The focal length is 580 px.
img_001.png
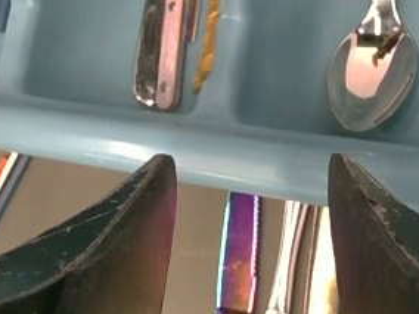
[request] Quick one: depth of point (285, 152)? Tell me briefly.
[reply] Measured from the camera, point (285, 152) is 20.8 cm away.
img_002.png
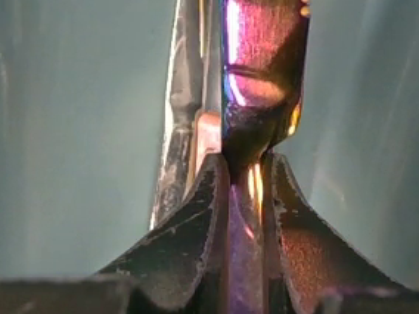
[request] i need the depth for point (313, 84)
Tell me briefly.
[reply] The range from the camera to point (313, 84) is 16.2 cm.
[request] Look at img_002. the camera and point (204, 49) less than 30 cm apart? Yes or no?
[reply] yes
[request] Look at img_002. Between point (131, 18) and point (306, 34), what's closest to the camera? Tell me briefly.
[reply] Between point (306, 34) and point (131, 18), the nearer to the camera turns out to be point (306, 34).
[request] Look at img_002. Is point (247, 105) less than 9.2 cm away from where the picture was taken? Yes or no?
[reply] no
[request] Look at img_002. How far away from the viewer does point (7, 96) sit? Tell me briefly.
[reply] Relative to the camera, point (7, 96) sits at a depth of 14.2 cm.
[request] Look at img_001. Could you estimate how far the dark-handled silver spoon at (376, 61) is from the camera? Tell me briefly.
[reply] The z-distance from the camera to the dark-handled silver spoon at (376, 61) is 25.9 cm.
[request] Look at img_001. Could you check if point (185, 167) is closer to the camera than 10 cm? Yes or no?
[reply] no
